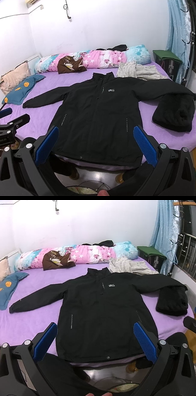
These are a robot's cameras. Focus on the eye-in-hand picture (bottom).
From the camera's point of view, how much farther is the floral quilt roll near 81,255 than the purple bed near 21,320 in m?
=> 0.622
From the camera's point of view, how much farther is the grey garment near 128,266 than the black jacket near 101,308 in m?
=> 0.252
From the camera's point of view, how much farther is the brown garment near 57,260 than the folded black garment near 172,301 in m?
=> 0.548
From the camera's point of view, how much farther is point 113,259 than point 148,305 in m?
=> 0.438
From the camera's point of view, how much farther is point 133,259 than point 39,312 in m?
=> 0.614
